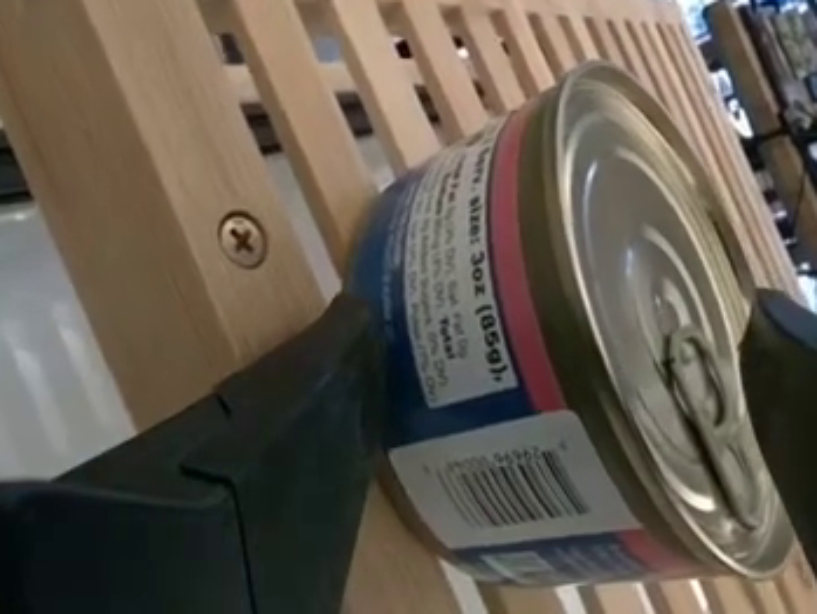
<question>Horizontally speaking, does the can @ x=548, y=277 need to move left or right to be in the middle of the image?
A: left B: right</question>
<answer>A: left</answer>
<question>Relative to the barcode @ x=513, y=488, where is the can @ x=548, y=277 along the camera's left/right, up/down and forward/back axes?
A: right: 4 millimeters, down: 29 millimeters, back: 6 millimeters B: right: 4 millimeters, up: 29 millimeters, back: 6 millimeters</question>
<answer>B: right: 4 millimeters, up: 29 millimeters, back: 6 millimeters</answer>
